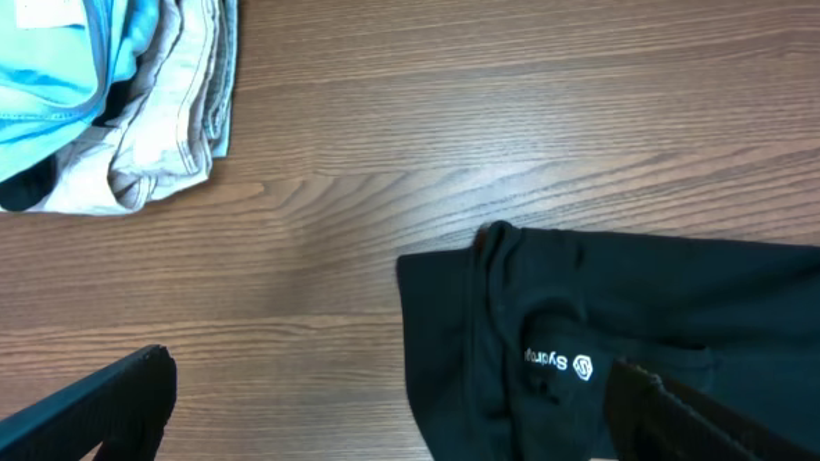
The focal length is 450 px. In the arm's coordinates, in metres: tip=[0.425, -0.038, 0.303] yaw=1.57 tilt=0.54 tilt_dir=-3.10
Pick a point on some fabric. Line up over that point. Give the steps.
Fabric: at (544, 303)
Where the gripper would land: (400, 279)
Offset right in the picture ≈ 0.115 m
Offset up in the picture ≈ -0.015 m
Picture right, in the arm's axes = (cos(yaw), sin(yaw)) = (cos(1.57), sin(1.57)) = (0.001, 1.000)
Picture up, in the arm's axes = (-sin(yaw), cos(yaw)) = (-1.000, 0.001)
Move = offset right × picture right + offset up × picture up = 0.115 × (0.001, 1.000) + (-0.015) × (-1.000, 0.001) = (0.015, 0.115) m
New position = tip + move = (0.425, -0.038) + (0.015, 0.115) = (0.440, 0.077) m
Length of the move = √(0.015² + 0.115²) = 0.116 m
Lined up already (within 0.02 m)? 0.116 ≥ 0.02, so no
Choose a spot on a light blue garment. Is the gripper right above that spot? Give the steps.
Light blue garment: at (32, 77)
Where the gripper would land: (400, 279)
Offset right in the picture ≈ -0.214 m
Offset up in the picture ≈ 0.125 m
Picture right, in the arm's axes = (cos(yaw), sin(yaw)) = (cos(1.57), sin(1.57)) = (0.001, 1.000)
Picture up, in the arm's axes = (-sin(yaw), cos(yaw)) = (-1.000, 0.001)
Move = offset right × picture right + offset up × picture up = -0.214 × (0.001, 1.000) + 0.125 × (-1.000, 0.001) = (-0.125, -0.214) m
New position = tip + move = (0.425, -0.038) + (-0.125, -0.214) = (0.300, -0.252) m
Length of the move = √((-0.125)² + (-0.214)²) = 0.248 m
Lined up (within 0.02 m)? 0.248 ≥ 0.02, so no
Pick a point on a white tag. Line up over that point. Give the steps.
White tag: at (47, 7)
Where the gripper would land: (400, 279)
Offset right in the picture ≈ -0.209 m
Offset up in the picture ≈ 0.168 m
Picture right, in the arm's axes = (cos(yaw), sin(yaw)) = (cos(1.57), sin(1.57)) = (0.001, 1.000)
Picture up, in the arm's axes = (-sin(yaw), cos(yaw)) = (-1.000, 0.001)
Move = offset right × picture right + offset up × picture up = -0.209 × (0.001, 1.000) + 0.168 × (-1.000, 0.001) = (-0.168, -0.209) m
New position = tip + move = (0.425, -0.038) + (-0.168, -0.209) = (0.257, -0.247) m
Length of the move = √((-0.168)² + (-0.209)²) = 0.268 m
Lined up already (within 0.02 m)? 0.268 ≥ 0.02, so no
